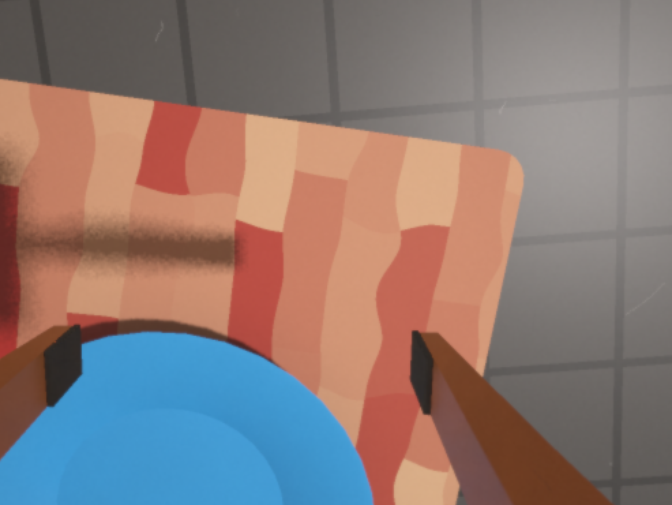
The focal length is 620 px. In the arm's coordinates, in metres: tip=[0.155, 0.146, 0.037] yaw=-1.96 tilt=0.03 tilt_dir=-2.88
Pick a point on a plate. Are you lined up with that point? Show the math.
Plate: pixel (180, 445)
Where the gripper would land: (265, 252)
Offset right in the image: about -0.034 m
Offset up in the image: about -0.079 m
Image right, in the arm's axes = (cos(yaw), sin(yaw)) = (cos(-1.96), sin(-1.96)) = (-0.379, -0.925)
Image up, in the arm's axes = (-sin(yaw), cos(yaw)) = (0.925, -0.379)
Move = offset right * image right + offset up * image up = -0.034 * (-0.379, -0.925) + (-0.079) * (0.925, -0.379) = (-0.060, 0.061) m
New position = tip + move = (0.155, 0.146) + (-0.060, 0.061) = (0.095, 0.207) m
Distance to move = sqrt((-0.060)^2 + 0.061^2) = 0.086 m
Lined up (within 0.02 m)? 0.086 >= 0.02, so no
